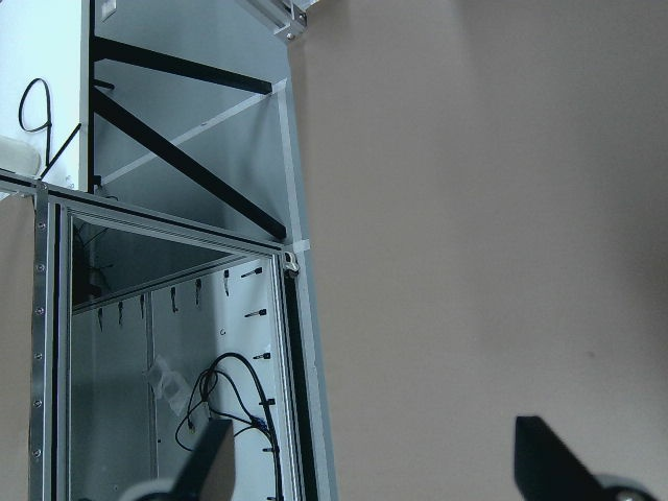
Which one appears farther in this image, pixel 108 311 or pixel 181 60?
pixel 108 311

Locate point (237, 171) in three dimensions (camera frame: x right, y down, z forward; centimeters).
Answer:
(-33.8, -28.4, 169.0)

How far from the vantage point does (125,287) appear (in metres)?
1.821

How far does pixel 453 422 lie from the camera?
1.416 ft

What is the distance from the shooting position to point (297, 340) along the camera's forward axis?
4.647 feet

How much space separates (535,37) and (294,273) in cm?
112.2

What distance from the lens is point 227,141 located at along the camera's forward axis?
174.8cm

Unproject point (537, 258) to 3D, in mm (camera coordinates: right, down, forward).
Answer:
(171, 4, 411)

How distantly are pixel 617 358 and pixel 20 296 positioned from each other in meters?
0.901

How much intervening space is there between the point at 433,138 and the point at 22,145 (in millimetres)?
929

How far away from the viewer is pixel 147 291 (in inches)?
67.63

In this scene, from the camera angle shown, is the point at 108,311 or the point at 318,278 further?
the point at 108,311

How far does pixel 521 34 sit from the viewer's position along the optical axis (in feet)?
1.444

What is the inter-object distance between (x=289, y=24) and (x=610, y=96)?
1.135 feet

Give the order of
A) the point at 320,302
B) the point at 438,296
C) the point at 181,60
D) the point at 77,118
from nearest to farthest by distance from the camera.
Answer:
1. the point at 438,296
2. the point at 320,302
3. the point at 77,118
4. the point at 181,60

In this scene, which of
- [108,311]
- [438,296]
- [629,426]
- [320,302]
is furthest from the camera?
[108,311]

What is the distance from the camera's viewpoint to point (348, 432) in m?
0.483

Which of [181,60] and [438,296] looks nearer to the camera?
[438,296]

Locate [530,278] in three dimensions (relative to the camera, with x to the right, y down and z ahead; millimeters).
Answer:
(167, 21, 413)

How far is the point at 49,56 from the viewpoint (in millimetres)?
1096

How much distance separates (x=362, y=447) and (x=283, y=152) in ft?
4.089

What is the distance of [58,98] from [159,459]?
109.7 cm

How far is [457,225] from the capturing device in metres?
0.451
